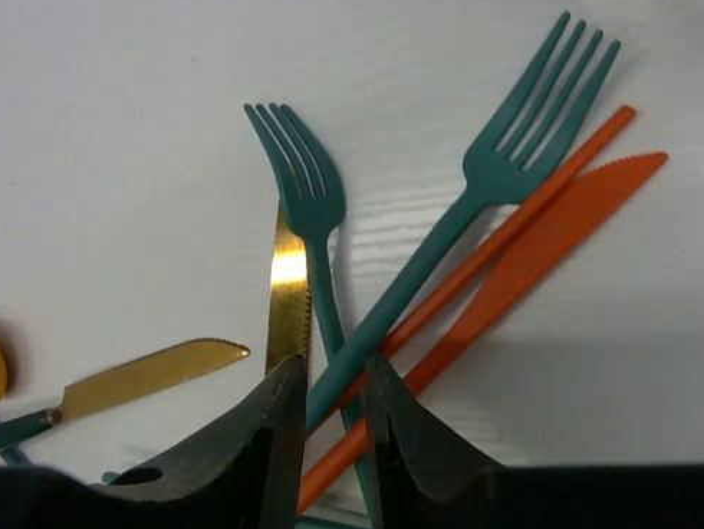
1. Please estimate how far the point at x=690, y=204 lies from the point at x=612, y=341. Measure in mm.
About 39 mm.
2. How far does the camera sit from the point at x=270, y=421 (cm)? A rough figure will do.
About 10 cm.
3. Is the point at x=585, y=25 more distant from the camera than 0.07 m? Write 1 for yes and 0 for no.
1
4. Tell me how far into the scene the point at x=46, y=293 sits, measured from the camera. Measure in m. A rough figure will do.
About 0.26 m.
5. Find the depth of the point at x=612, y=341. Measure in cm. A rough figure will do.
About 15 cm.
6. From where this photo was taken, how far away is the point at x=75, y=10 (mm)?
About 244 mm.
